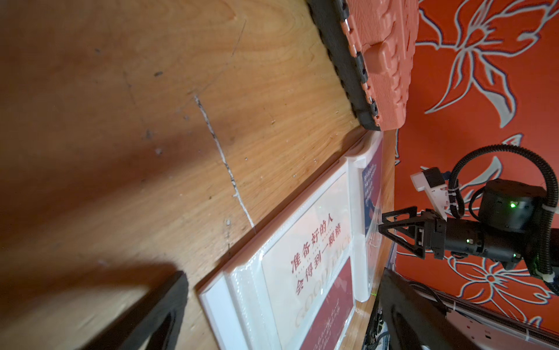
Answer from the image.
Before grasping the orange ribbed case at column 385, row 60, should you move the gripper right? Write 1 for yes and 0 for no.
1
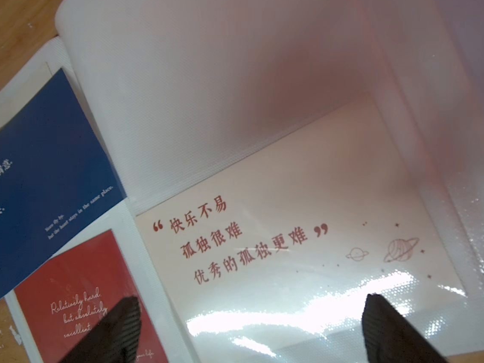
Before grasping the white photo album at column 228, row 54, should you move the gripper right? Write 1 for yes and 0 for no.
0
